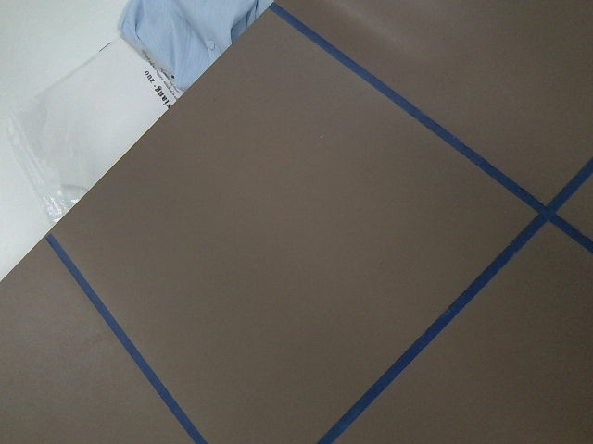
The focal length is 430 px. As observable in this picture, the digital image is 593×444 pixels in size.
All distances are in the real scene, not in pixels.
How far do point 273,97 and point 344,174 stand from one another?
12.9 centimetres

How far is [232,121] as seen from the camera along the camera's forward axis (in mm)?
509

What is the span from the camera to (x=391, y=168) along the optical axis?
1.494 feet

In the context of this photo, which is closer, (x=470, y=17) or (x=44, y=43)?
(x=470, y=17)

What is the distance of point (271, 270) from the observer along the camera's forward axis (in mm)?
460

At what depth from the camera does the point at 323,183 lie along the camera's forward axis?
468 millimetres

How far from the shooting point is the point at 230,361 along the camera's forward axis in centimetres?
44.9

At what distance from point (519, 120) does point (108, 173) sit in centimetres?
46.9

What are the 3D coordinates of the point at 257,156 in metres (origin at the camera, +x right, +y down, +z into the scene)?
(-0.046, -0.078, 0.492)

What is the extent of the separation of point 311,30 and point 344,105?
10.8 centimetres

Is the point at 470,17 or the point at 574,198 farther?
the point at 470,17

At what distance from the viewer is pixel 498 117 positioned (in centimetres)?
44.2

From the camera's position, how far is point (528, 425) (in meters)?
0.378

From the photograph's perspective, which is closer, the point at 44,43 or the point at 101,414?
the point at 101,414

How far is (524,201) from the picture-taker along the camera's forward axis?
419 mm

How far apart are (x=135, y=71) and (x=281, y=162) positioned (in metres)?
0.356

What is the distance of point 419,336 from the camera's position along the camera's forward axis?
1.358ft

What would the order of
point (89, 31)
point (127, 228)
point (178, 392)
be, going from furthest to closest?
point (89, 31)
point (127, 228)
point (178, 392)

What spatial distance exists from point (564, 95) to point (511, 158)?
8.4cm

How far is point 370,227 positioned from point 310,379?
165 millimetres

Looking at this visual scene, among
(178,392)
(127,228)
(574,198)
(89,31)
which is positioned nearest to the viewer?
(574,198)

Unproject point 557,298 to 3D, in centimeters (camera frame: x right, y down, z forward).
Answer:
(23.9, 6.8, 39.5)

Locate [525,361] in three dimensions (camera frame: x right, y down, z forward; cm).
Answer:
(20.7, 12.4, 38.9)
